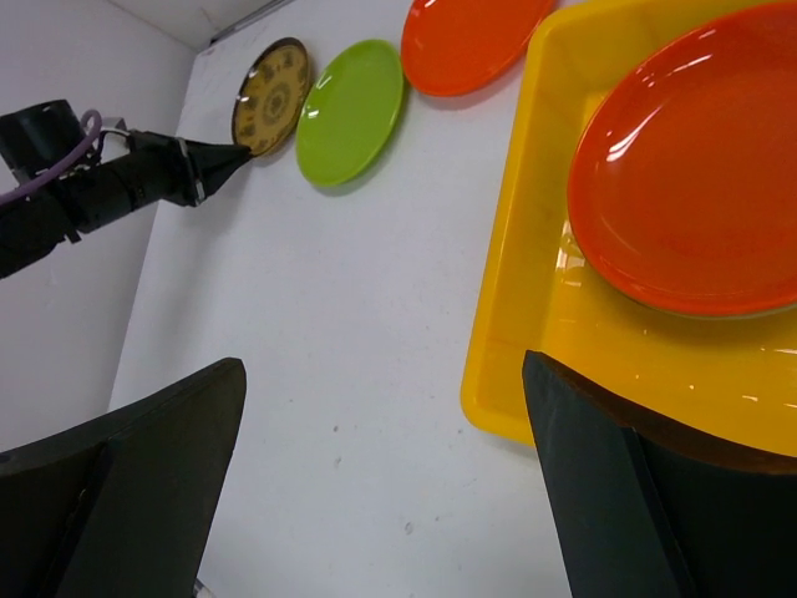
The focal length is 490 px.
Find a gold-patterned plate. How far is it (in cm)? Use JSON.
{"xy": [275, 87], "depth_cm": 60.1}
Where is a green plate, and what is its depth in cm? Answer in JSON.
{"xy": [353, 106], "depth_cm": 48.6}
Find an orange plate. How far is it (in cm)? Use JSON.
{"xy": [681, 198], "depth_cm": 25.0}
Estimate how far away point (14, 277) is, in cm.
70.3
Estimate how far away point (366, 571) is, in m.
0.372
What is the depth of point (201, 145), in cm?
55.6
